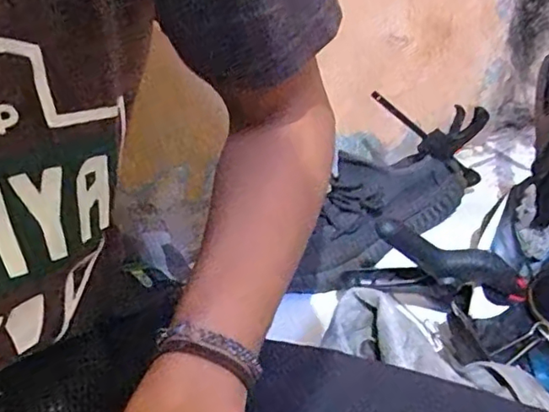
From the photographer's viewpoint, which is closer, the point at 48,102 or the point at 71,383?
the point at 48,102

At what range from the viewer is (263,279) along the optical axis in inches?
12.58

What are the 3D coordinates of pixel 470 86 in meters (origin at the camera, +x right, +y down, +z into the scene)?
(0.262, -0.159, 0.734)

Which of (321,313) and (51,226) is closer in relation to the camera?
(51,226)

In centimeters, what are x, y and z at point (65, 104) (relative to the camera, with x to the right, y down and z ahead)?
(-7.9, -3.9, 21.9)

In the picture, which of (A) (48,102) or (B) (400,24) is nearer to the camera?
(A) (48,102)

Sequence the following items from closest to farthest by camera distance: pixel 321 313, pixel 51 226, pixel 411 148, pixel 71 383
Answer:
pixel 51 226
pixel 71 383
pixel 321 313
pixel 411 148

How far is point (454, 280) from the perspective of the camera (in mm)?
511

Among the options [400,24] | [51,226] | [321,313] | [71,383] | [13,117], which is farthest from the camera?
[400,24]

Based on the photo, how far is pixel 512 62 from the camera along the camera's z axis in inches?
29.91

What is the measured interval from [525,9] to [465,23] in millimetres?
104

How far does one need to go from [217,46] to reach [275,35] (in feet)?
0.110

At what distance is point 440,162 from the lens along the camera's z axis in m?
0.656

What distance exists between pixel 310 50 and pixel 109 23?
13.9 centimetres

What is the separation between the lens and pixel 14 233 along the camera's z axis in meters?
0.221

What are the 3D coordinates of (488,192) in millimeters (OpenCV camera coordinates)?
(281, -18, 722)

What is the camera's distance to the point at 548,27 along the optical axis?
2.395 ft

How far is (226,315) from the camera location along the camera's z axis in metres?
0.296

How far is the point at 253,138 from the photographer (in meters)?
0.352

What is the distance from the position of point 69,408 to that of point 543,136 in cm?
49.5

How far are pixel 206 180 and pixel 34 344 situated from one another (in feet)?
1.207

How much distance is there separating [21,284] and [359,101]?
511 mm

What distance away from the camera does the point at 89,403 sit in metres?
0.310
